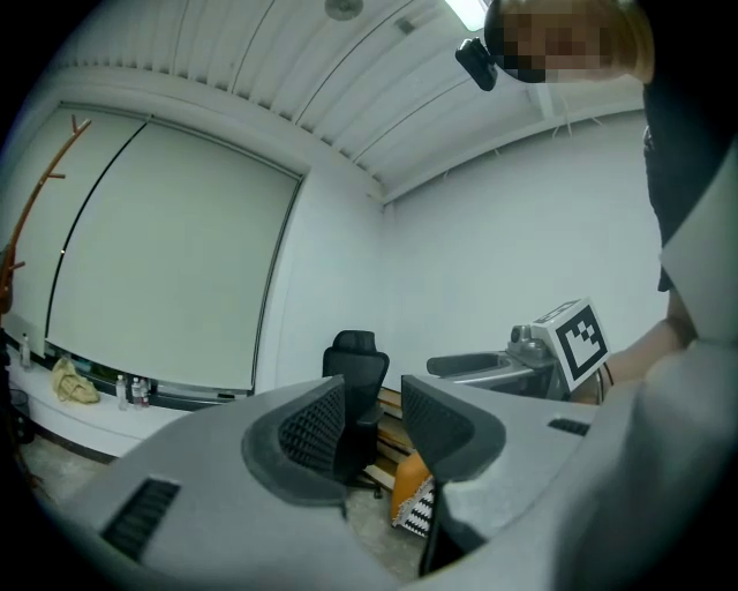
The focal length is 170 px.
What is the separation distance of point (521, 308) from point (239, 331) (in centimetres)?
187.5

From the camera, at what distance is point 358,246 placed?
1668mm

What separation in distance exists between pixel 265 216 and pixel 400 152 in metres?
1.452

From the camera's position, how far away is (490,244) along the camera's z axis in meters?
1.135

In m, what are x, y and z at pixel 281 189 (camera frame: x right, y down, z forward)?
(-0.811, -0.943, 1.358)

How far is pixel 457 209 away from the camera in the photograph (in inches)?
55.10

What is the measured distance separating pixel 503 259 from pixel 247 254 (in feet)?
6.075

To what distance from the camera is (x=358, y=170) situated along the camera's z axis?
1.715m

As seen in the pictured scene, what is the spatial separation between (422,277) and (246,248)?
1456 millimetres

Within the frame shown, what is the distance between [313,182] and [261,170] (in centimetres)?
49.7

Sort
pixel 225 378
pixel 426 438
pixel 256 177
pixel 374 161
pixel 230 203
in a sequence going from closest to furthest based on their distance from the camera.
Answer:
pixel 426 438
pixel 225 378
pixel 230 203
pixel 256 177
pixel 374 161

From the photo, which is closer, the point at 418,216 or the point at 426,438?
the point at 426,438

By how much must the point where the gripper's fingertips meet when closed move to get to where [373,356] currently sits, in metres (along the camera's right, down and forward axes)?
(0.007, 0.389, 1.073)

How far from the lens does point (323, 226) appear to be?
1430 millimetres

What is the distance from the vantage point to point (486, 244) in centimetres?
116.2

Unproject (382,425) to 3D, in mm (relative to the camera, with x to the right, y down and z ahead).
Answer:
(82, 960, 1088)

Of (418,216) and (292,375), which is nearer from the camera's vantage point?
(292,375)

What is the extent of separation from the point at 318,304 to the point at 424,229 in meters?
1.213

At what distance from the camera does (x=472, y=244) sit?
1.243m

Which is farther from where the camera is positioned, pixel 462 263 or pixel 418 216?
pixel 418 216

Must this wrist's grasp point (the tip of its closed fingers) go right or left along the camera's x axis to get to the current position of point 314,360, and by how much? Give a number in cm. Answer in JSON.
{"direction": "left", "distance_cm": 42.6}

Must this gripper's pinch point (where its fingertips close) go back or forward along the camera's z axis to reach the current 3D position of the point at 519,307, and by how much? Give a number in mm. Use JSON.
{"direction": "forward", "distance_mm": 804}

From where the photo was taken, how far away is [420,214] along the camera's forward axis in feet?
5.575

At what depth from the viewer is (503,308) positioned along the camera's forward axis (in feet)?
3.247

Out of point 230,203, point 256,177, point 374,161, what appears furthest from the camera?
point 374,161

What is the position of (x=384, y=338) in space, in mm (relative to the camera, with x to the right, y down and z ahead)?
(130, 435, 1626)

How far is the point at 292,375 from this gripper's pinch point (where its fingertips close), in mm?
1230
